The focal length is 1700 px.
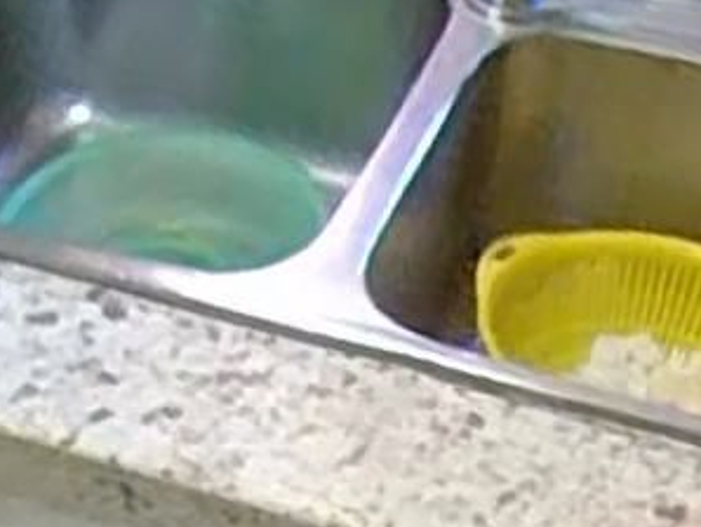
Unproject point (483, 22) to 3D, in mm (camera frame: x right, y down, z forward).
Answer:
(84, -152, 1084)

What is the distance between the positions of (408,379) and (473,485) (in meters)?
0.075

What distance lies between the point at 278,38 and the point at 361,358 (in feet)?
1.304

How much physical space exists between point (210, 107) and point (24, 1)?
0.152 m

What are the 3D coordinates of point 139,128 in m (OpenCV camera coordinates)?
(-0.152, -0.097, 1.243)

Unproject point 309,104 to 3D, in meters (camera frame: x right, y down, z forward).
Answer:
(-0.029, -0.112, 1.207)

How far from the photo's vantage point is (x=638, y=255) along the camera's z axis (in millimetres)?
1111

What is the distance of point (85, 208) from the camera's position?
1272mm

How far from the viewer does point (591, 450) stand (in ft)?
2.669

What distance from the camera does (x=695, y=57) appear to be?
108.5cm

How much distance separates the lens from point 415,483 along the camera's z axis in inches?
31.44

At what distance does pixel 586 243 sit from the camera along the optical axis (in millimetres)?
1116

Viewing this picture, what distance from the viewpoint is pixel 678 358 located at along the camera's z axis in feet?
3.594

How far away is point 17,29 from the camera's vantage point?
48.73 inches

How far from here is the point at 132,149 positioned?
1254 millimetres

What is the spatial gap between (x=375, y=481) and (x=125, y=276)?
0.642 feet

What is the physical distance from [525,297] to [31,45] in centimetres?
41.2

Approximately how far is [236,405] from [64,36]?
1.575 ft
